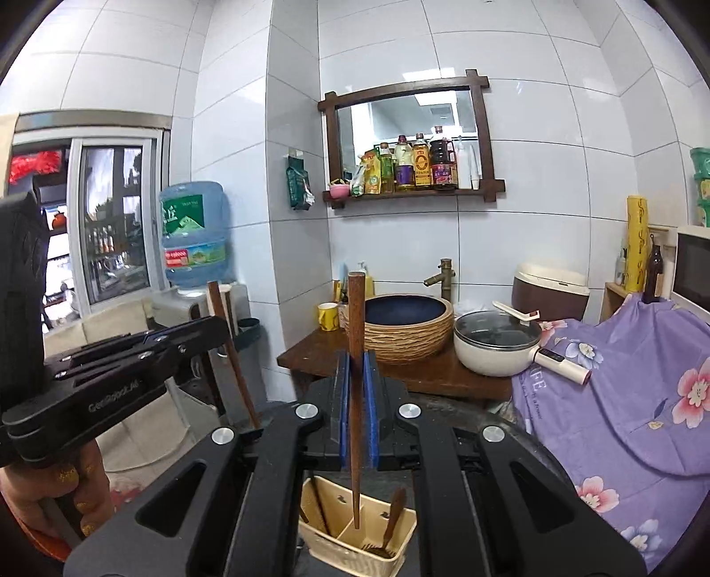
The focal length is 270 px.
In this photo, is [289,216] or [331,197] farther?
[331,197]

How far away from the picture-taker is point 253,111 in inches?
32.39

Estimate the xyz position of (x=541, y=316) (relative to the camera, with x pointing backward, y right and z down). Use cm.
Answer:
(-73.8, 60.6, 9.9)

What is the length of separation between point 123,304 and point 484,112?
5.299 feet

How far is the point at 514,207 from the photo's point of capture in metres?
0.92

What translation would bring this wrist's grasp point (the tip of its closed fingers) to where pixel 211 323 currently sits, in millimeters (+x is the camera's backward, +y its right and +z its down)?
(-19, -88, -14)

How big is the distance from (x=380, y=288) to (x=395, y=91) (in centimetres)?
89.0

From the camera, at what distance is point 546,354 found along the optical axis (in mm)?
581

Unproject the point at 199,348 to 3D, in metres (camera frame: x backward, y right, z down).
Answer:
(-0.132, -0.086, 0.034)

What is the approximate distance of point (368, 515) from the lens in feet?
0.81

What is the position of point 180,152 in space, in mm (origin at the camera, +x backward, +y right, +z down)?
(-960, -810, -617)

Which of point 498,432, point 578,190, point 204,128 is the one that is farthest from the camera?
point 204,128

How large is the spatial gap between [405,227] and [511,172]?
1.676 ft

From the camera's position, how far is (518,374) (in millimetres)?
659

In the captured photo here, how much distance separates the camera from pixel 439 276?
3.268 feet

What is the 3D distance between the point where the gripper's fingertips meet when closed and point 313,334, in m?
1.03

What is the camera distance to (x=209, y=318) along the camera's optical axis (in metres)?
0.15

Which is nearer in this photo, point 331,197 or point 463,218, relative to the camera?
point 463,218

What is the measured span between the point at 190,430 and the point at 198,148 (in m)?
1.35

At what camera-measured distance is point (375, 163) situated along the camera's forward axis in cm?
101.8

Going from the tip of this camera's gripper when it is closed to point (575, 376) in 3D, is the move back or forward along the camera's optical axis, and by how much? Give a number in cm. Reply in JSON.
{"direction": "forward", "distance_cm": 35.6}

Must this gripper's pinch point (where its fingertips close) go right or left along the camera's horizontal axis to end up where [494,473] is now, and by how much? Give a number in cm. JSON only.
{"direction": "right", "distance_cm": 3.3}

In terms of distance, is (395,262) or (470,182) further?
(395,262)

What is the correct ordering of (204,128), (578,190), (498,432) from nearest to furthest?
(498,432)
(578,190)
(204,128)

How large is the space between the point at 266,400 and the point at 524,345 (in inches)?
42.21

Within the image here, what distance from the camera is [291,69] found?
0.88 meters

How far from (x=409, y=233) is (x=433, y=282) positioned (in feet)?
0.82
